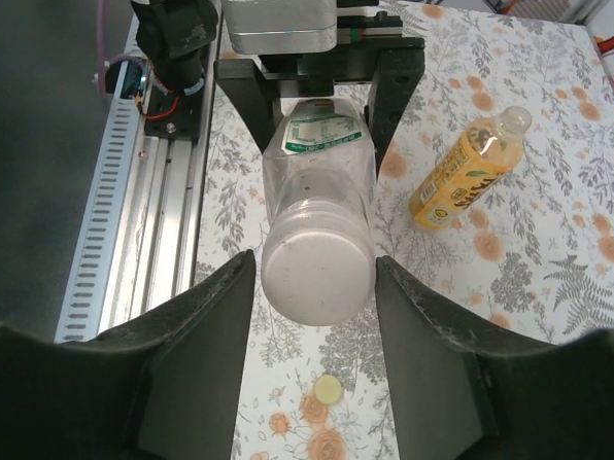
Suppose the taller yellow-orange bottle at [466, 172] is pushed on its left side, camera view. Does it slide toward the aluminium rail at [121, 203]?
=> No.
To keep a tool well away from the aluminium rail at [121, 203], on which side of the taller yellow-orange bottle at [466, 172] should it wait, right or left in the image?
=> Right.
